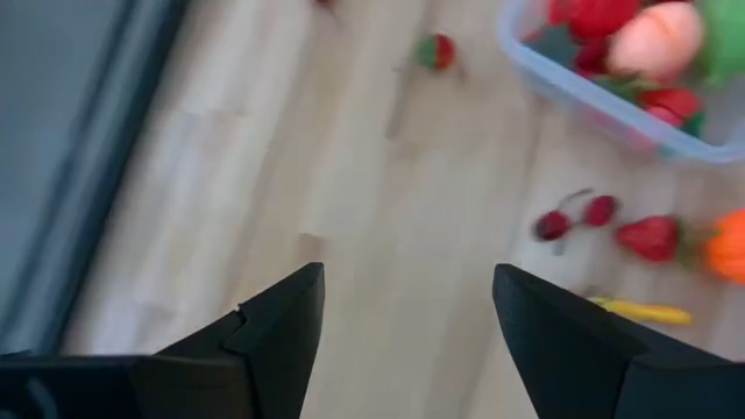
Input: how much further does the gripper need to advance to be level with the berry near (601, 208)
A) 0.070 metres
B) 0.741 metres
C) 0.338 metres
D) 0.154 metres
Output: D
Input: Left of the end effector or right of it, where's the berry near (601, 208)?
A) right
B) left
Output: A
Input: Please report the distance between the fingertips and the strawberry near (650, 236).
A) 0.106 metres
B) 0.222 metres
Output: B
